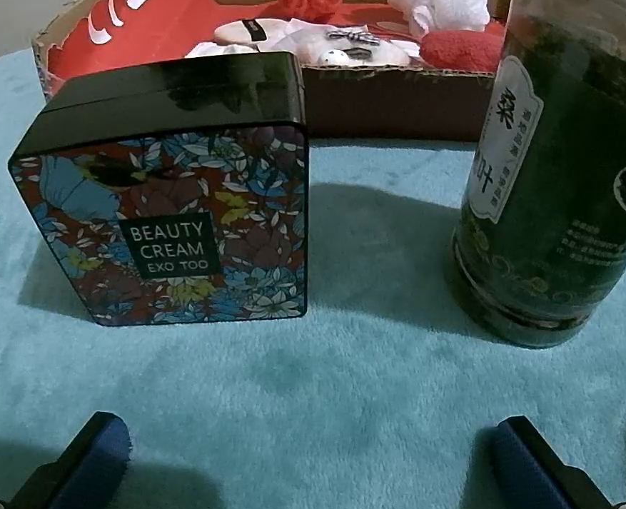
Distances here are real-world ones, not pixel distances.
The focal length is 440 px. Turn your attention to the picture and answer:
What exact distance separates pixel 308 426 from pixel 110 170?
77mm

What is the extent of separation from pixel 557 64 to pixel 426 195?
0.323 ft

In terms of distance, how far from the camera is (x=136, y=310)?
0.120 m

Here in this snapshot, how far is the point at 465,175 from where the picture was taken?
0.181 metres

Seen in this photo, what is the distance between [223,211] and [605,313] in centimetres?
13.2

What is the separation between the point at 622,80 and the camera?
0.211 feet

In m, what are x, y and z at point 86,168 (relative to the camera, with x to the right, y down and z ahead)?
(-0.048, -0.019, 0.085)

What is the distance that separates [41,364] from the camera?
114 mm

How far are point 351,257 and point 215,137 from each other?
0.242 ft

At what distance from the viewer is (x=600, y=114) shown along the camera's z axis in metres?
0.071

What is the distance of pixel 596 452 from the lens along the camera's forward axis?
0.097m

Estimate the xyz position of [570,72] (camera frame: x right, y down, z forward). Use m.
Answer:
(0.051, -0.037, 0.071)

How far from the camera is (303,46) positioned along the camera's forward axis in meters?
0.223

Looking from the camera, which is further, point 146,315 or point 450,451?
point 146,315

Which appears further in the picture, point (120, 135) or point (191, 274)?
point (191, 274)

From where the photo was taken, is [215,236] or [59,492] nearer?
[59,492]

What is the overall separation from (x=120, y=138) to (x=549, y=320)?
119 mm

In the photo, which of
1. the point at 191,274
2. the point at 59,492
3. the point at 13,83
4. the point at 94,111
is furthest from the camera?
the point at 13,83

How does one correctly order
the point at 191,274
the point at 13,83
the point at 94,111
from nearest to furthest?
the point at 94,111
the point at 191,274
the point at 13,83

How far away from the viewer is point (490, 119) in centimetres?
10.1

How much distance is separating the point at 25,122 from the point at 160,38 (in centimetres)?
10.0

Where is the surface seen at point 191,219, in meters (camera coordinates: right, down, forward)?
(-0.028, -0.008, 0.098)

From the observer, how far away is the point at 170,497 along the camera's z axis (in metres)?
0.090
